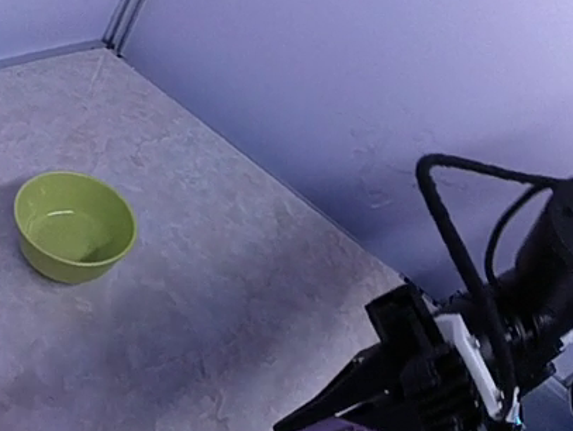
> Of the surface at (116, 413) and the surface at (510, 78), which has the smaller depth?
From the camera's viewpoint, the closer of the surface at (116, 413) and the surface at (510, 78) is the surface at (116, 413).
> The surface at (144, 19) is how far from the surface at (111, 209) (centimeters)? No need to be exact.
The straight-line distance between the surface at (111, 209) and the surface at (144, 19) is 50 cm.
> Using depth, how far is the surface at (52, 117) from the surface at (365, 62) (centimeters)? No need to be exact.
Straight-line distance, the surface at (52, 117) to the surface at (365, 62): 44 cm.
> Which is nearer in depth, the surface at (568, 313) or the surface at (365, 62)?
Of the surface at (568, 313) and the surface at (365, 62), the lower depth value goes to the surface at (568, 313).
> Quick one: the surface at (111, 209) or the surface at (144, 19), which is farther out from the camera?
Of the surface at (144, 19) and the surface at (111, 209), the more distant from the viewpoint is the surface at (144, 19).
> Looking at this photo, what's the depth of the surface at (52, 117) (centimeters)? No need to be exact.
The camera is separated from the surface at (52, 117) by 56 cm.
